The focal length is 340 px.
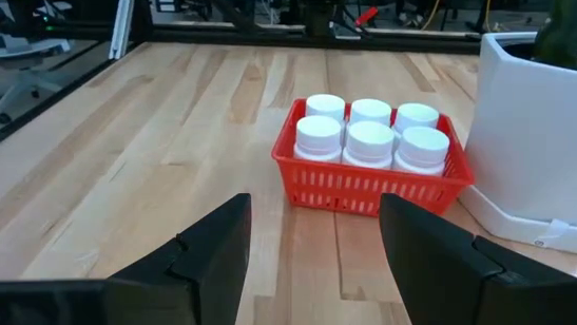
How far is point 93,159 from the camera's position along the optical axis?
35.4 centimetres

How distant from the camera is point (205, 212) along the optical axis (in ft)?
0.965

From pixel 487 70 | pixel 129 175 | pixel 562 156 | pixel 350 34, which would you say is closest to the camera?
pixel 562 156

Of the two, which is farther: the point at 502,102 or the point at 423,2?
the point at 423,2

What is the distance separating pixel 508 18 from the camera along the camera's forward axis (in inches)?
159.13

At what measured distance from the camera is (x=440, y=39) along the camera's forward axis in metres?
0.707

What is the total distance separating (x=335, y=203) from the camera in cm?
28.9

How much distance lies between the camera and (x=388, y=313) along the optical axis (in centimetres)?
22.3

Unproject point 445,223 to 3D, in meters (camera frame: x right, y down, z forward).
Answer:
(0.038, 0.015, 0.084)

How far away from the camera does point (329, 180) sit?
26.9 cm

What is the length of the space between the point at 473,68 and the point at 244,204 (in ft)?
2.164

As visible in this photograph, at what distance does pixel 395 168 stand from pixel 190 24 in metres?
0.650

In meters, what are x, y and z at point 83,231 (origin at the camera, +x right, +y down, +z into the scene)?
(-0.162, 0.055, 0.274)

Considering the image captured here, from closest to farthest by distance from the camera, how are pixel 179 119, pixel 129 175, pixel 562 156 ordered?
pixel 562 156, pixel 129 175, pixel 179 119

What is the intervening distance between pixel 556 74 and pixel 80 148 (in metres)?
0.425

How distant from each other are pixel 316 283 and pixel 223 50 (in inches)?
21.43

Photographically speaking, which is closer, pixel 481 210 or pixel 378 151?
pixel 378 151

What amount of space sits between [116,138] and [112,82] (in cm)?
17.7

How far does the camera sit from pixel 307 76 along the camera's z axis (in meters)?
0.563

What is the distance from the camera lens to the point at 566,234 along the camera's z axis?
25.7 cm

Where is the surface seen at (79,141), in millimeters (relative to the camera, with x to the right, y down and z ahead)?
(-232, -23, 382)

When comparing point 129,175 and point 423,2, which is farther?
point 423,2

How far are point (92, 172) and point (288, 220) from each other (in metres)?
0.201
